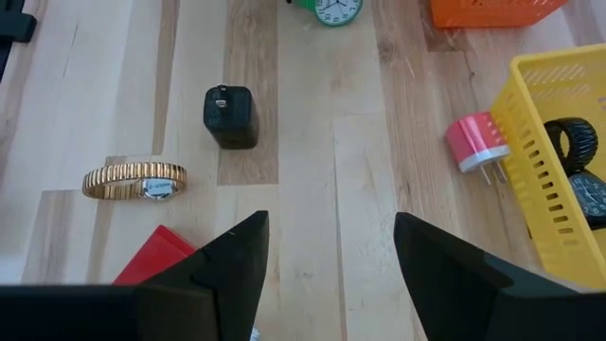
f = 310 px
> How far forward until the jaws are level with the black charger block, in centimeters? Round it. Answer in JSON.
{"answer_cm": 11}
> What side-to-side motion aligns the claw with the black charger block, in centimeters? Round it. Answer in JSON. Positive means right.
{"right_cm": -6}
> gripper to the black watch: go left or go right? Answer in JSON.
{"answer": "right"}
> How far is the black charger block from the tool's pointing line, up or down, in the wrist camera image, in centimeters? Round it. Answer in JSON. Count down as positive.
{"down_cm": -2}
> remaining end effector advance to the black watch, in centimeters? Round it. Answer in JSON.
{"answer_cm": 11}
